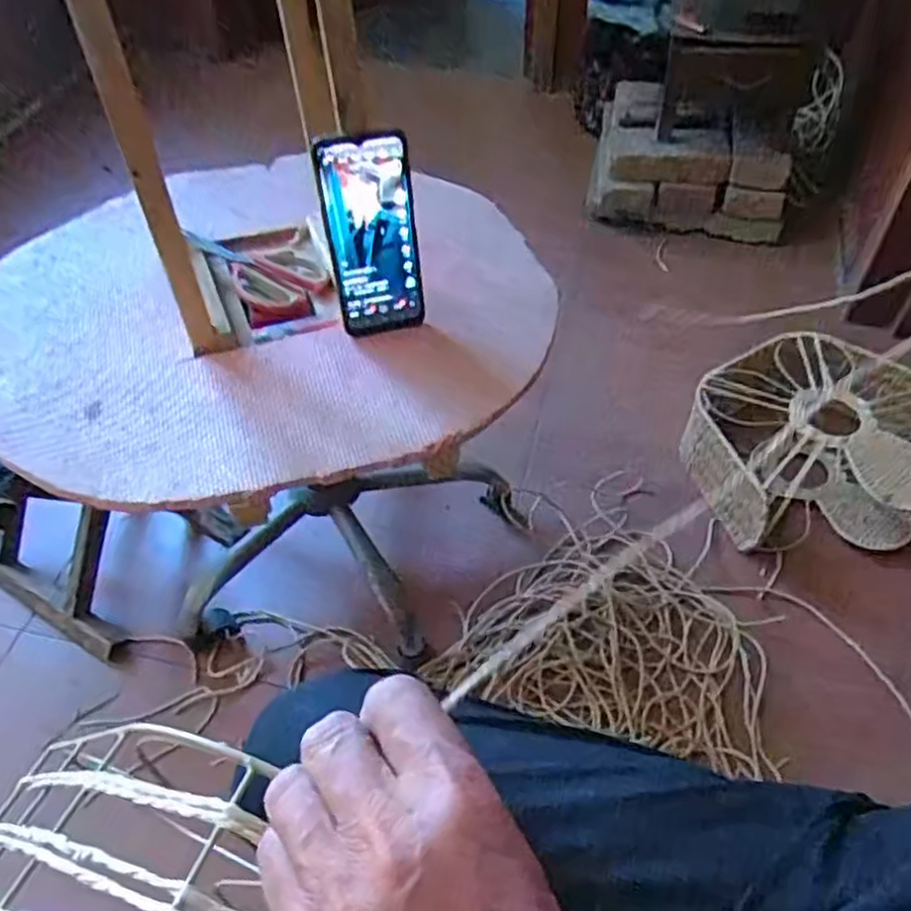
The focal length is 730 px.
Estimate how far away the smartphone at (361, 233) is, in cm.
61.7
